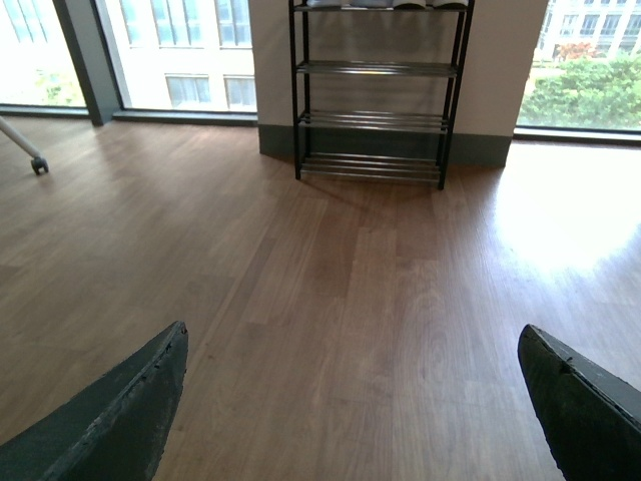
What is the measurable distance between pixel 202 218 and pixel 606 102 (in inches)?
64.40

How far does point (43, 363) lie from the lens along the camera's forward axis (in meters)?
0.73

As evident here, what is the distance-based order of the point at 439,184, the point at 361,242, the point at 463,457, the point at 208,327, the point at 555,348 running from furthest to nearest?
the point at 439,184, the point at 361,242, the point at 208,327, the point at 463,457, the point at 555,348

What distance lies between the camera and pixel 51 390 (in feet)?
2.23

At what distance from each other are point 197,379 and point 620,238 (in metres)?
1.13

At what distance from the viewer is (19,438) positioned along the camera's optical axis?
0.06 meters

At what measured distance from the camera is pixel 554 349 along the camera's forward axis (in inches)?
3.41

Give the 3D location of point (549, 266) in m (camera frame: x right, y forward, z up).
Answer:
(0.558, 0.967, -0.051)

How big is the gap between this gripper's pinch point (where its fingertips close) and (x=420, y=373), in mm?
659

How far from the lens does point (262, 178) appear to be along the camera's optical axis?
1.42 m

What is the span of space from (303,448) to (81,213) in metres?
1.00

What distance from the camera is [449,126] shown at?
1.32 metres

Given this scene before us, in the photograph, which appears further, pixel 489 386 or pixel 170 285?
pixel 170 285

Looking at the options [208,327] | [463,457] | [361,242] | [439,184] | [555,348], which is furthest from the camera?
[439,184]

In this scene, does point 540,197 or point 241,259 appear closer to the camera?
point 241,259

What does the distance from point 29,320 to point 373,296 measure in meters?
0.72

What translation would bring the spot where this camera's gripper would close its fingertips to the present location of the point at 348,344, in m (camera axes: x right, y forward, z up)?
(0.044, 0.662, -0.167)

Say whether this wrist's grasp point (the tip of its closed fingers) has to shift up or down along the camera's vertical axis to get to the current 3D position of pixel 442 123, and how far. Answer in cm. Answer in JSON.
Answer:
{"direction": "up", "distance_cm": 44.9}

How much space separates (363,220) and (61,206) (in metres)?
0.93

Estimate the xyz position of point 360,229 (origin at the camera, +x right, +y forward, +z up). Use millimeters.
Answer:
(110, 1124, 43)

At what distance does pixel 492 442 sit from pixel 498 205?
0.82 meters

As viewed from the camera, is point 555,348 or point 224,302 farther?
point 224,302

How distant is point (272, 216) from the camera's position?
46.72 inches

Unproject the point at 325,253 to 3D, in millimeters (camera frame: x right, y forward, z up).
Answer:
(11, 1026, -20)

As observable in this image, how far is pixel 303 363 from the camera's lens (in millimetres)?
725

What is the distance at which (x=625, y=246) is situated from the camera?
1.04 meters

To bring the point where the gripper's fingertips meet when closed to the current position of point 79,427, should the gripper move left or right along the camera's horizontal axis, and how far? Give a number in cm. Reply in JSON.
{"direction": "left", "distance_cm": 4.7}
